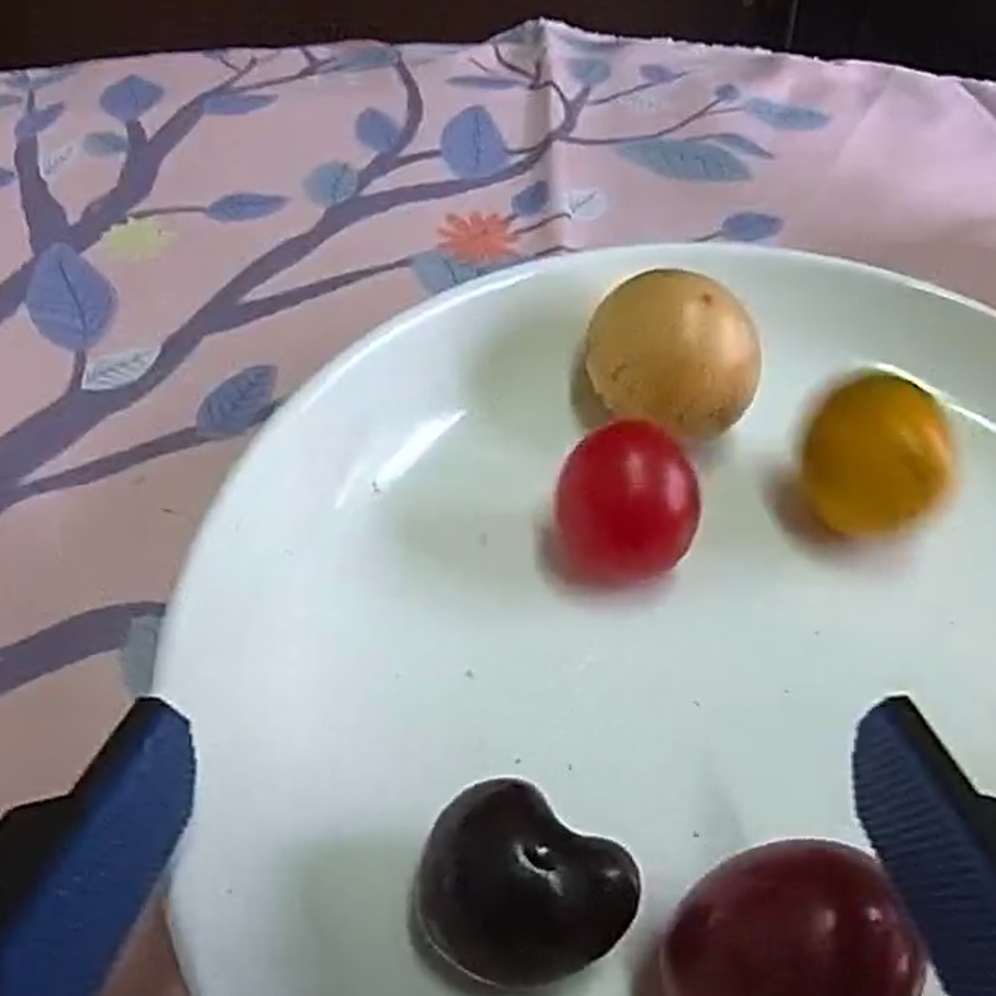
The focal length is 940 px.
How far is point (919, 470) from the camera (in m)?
0.183
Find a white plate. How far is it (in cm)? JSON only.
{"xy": [370, 640], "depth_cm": 16.8}
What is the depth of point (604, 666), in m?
0.177
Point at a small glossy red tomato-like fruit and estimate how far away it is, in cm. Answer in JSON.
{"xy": [623, 502], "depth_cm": 17.8}
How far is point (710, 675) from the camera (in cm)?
17.8
